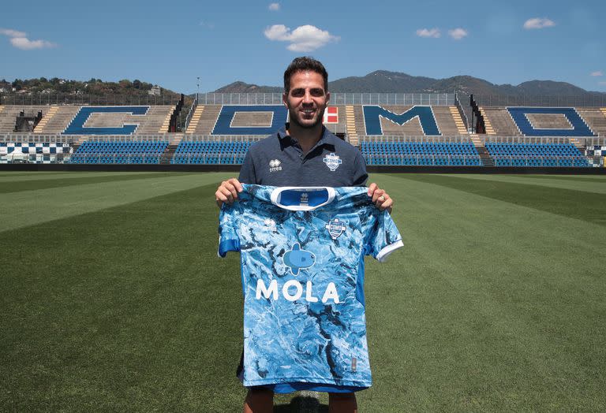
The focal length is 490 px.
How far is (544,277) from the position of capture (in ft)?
17.5

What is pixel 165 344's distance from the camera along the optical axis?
350 centimetres

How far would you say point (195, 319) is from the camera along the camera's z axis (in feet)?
13.1

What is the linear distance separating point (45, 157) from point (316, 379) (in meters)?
40.2

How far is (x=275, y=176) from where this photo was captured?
2367mm

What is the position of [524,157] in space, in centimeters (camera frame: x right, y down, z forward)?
(1565, -349, 3488)

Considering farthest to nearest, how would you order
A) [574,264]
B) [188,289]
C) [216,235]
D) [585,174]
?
[585,174]
[216,235]
[574,264]
[188,289]

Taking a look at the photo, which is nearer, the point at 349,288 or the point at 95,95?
the point at 349,288

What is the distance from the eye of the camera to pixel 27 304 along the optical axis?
4.27m

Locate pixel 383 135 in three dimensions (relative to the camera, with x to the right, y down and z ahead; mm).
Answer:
(6539, -5773, 39875)

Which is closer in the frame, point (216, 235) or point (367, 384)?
point (367, 384)

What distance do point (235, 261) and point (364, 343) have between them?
13.3 feet

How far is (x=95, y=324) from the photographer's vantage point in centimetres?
386

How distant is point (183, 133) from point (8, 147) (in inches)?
517

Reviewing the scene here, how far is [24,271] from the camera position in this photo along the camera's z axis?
17.6 ft

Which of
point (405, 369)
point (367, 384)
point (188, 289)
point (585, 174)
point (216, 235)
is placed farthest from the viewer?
point (585, 174)

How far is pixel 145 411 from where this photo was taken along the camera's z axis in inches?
105

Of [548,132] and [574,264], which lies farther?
[548,132]

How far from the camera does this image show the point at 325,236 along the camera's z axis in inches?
91.9

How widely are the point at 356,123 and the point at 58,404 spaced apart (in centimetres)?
4108

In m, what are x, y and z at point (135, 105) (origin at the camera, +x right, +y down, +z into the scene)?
(-15.53, -9.39, 45.69)

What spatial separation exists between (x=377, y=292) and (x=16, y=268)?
399 cm

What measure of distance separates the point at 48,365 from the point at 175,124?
43485mm
